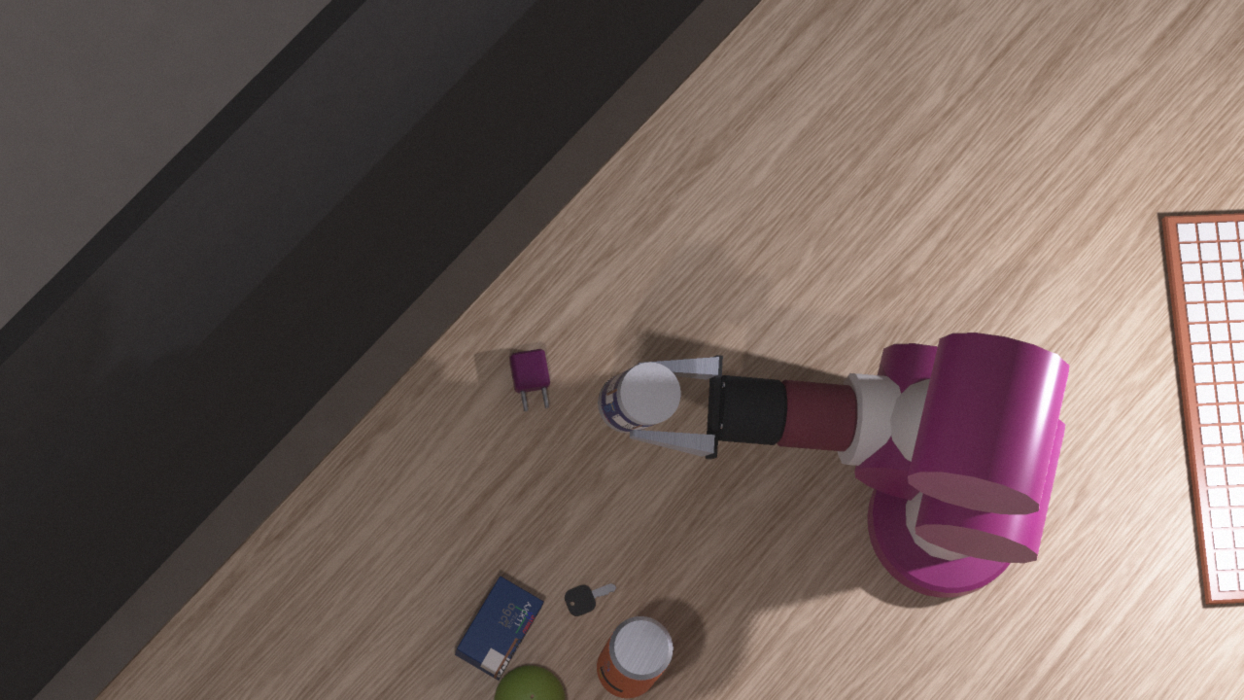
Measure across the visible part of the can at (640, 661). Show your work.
Real span ≈ 5.0 cm
Endpoints: (610, 638), (658, 676)
Apparent span = √((658 − 610)² + (676 − 638)²) = 61 px
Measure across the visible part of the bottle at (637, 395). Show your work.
Real span ≈ 4.9 cm
Endpoints: (626, 370), (652, 425)
Apparent span = √((652 − 626)² + (425 − 370)²) = 61 px
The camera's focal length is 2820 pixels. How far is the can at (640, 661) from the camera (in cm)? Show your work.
Depth = focal length × real span / apparent span = 2820 × 5.0 / 61 = 231.1 cm
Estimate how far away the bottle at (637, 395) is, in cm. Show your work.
Depth = focal length × real span / apparent span = 2820 × 4.9 / 61 = 226.5 cm
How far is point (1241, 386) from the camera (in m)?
2.550
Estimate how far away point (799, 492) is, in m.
2.506
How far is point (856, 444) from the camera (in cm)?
237.5
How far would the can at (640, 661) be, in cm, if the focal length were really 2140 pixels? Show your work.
Depth = focal length × real span / apparent span = 2140 × 5.0 / 61 = 175.4 cm
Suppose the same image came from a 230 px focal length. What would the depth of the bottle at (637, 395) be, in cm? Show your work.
Depth = focal length × real span / apparent span = 230 × 4.9 / 61 = 18.5 cm
